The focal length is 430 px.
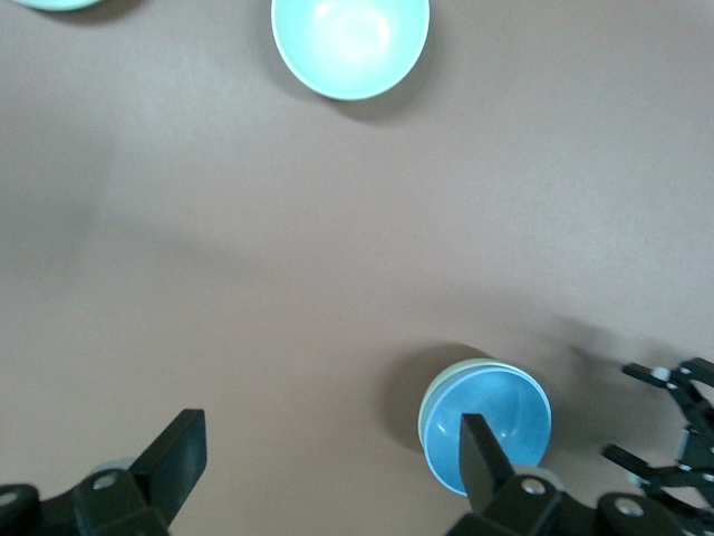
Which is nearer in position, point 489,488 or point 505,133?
point 489,488

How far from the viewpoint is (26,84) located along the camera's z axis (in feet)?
1.414

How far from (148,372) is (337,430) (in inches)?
8.83

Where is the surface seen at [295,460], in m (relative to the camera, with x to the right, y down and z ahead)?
(-0.077, 0.221, 0.506)

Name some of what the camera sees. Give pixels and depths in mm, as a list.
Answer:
- green bowl [426,405]: 425 mm

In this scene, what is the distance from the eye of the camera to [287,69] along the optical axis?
1.396ft

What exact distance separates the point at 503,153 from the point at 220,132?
0.948ft

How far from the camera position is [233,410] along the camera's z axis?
0.495m

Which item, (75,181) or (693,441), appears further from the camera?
(75,181)

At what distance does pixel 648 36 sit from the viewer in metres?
0.417

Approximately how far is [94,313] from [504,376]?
1.481ft

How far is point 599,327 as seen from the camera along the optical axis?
1.549 feet

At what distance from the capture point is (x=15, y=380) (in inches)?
19.32

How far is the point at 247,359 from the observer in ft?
1.585

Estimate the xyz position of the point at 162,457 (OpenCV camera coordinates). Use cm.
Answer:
(-5.5, 5.1, 11.8)

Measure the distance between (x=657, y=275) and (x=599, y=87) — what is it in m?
0.207

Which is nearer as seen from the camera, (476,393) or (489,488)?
(489,488)

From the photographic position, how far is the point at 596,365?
48.1 cm
